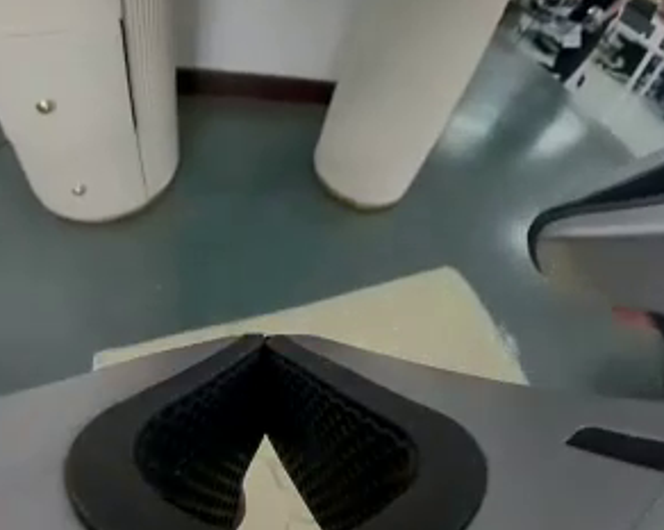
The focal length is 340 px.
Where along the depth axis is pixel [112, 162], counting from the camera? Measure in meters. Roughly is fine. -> 0.55 meters.
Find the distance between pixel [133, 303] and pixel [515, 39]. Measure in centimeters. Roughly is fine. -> 449 centimeters.
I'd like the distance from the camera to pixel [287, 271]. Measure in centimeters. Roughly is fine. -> 77 centimeters.
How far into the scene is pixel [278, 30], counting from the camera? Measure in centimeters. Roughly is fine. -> 88 centimeters.
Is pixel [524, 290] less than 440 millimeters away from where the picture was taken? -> No.
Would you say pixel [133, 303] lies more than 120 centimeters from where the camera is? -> No.
